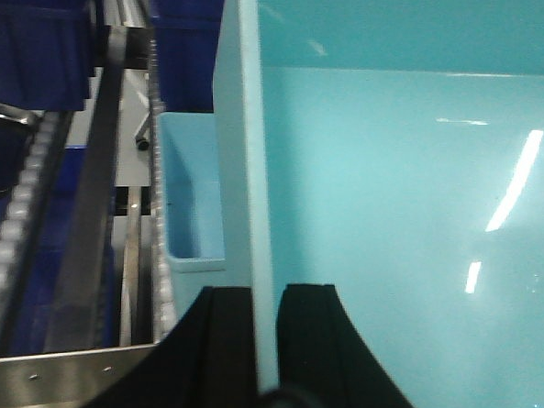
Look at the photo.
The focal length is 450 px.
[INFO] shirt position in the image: not visible
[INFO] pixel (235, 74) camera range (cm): 15
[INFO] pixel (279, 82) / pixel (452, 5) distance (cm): 9
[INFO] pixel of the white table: not in the image
